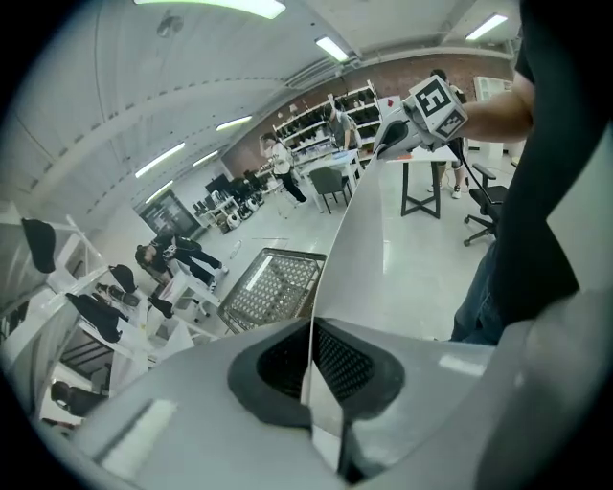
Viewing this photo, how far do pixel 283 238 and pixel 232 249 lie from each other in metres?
1.393

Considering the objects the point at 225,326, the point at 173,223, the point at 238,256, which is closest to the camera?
the point at 225,326

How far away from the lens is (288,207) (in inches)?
127.52

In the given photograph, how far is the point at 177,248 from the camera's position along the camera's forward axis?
5.583ft

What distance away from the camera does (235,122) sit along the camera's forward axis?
2.674m

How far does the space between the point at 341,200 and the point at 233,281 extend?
7.589ft

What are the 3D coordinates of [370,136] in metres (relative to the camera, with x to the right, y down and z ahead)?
(1.519, -2.664, 2.847)

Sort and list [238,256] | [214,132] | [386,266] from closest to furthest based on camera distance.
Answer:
[386,266], [238,256], [214,132]

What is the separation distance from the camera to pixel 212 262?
217.6 centimetres

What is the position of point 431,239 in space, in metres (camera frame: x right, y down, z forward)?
(1.316, -0.068, 1.260)

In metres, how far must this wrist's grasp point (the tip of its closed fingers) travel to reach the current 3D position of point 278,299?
0.701

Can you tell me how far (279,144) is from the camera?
2406 mm

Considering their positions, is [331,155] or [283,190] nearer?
[331,155]

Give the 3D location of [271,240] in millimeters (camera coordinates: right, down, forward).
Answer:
(-633, -96, 2517)

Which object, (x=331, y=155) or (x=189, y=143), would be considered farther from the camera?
(x=189, y=143)

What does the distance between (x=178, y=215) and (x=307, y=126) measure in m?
5.446

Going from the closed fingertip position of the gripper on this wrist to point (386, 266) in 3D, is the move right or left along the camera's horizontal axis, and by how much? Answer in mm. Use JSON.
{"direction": "right", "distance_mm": 769}

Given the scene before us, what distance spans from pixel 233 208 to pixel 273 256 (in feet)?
13.254

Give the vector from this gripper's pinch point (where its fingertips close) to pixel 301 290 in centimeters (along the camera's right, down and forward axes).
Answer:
(-4.0, 17.7, 62.0)

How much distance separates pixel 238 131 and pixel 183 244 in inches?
185.54

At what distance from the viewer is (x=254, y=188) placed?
16.096ft

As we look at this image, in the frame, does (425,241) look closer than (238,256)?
Yes

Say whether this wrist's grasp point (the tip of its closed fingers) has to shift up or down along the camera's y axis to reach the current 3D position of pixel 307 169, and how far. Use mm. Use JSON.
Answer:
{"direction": "up", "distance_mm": 1179}

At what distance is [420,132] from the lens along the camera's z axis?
0.179 meters

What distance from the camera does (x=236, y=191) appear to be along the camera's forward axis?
15.132ft

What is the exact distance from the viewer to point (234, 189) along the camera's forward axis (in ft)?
15.098

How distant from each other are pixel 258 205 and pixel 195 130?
2649mm
